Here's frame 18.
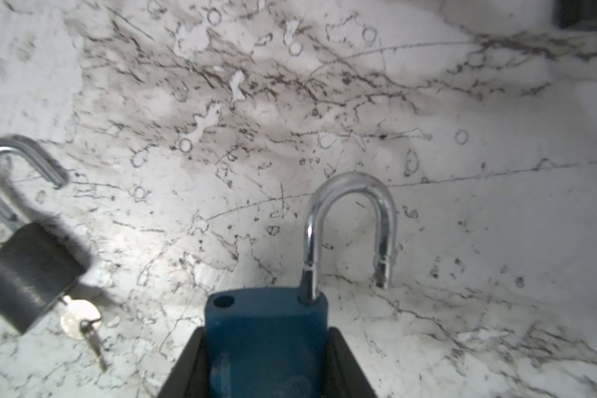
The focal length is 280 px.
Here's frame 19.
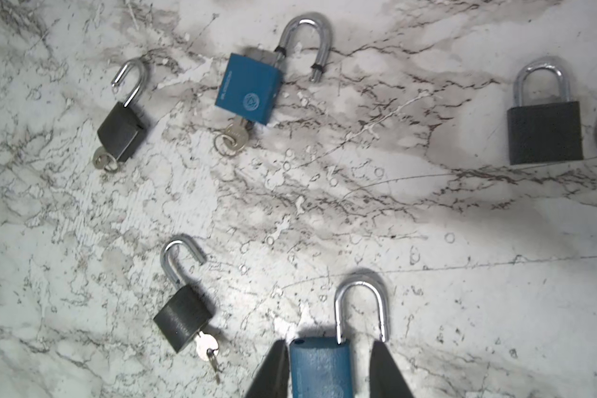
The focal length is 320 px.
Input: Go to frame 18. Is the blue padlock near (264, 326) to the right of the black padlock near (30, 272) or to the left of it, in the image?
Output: Right.
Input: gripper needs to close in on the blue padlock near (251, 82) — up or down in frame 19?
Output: Up.
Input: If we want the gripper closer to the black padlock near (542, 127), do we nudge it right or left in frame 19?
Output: Right.
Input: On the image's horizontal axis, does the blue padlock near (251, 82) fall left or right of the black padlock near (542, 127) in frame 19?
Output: Left.
